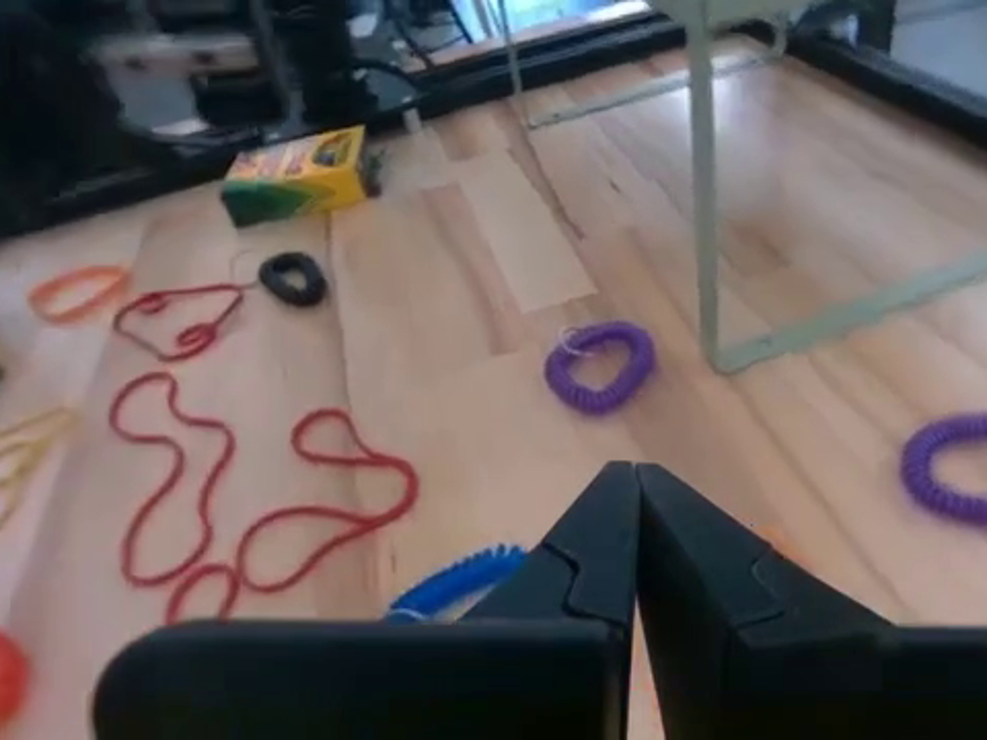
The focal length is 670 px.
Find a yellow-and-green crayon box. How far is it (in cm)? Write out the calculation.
Position in the image: (295, 177)
Edges: (223, 192), (364, 163)
Apparent span = sqrt((364 - 223)^2 + (192 - 163)^2) = 144 px
Actual span ≈ 9.8 cm
Distance from the camera = focal length * actual span / apparent span = 670 * 9.8 / 144 = 45.6 cm
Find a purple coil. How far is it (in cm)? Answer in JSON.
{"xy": [967, 428], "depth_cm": 24.3}
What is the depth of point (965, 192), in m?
0.365
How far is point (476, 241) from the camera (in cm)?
40.5
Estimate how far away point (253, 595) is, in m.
0.244
